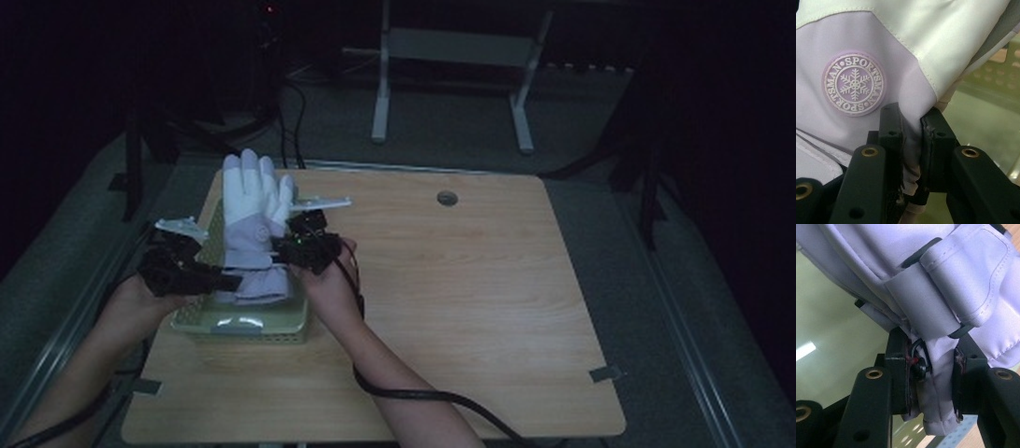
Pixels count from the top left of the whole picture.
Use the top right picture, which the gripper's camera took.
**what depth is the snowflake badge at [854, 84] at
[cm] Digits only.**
9.6

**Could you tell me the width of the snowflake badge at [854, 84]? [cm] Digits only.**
2.8

